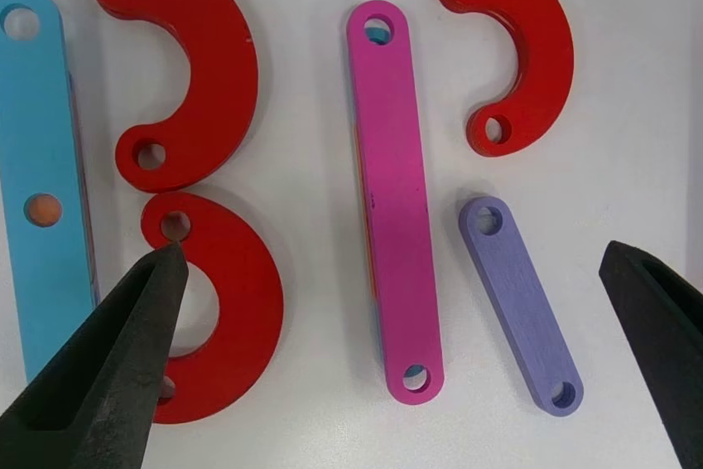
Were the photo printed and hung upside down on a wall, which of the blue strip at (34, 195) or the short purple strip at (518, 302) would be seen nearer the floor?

the blue strip

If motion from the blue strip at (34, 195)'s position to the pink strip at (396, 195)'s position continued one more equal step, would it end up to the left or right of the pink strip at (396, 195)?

right

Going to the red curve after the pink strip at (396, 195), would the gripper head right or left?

right

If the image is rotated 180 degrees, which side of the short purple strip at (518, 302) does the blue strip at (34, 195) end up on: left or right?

right

